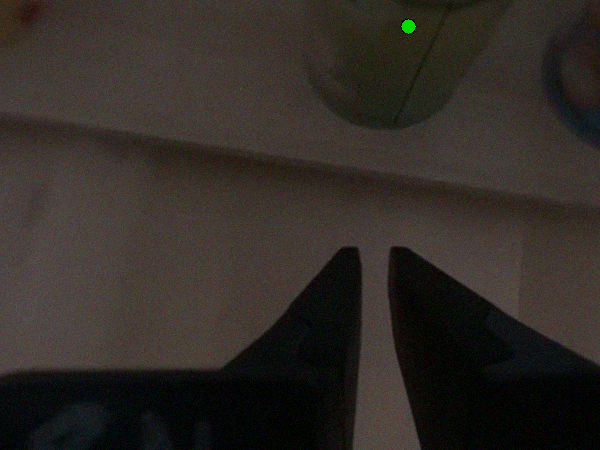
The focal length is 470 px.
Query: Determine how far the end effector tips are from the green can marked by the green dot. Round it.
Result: 2 inches
